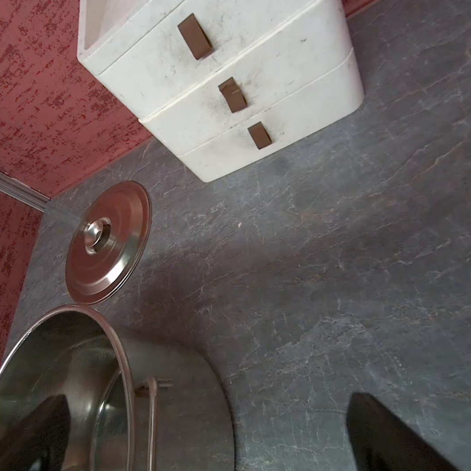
Prompt: how far forward along the gripper's axis is the handle near (x=195, y=38) relative to the finger tips
Response: ~0.306 metres

Prompt: how far up or down should you move the gripper, in its own frame, to line up on the handle near (x=195, y=38)?
Response: Up by 0.126 metres

Prompt: Is the handle near (x=195, y=38) found on the right side of the jaws from the camera's view?
Response: No

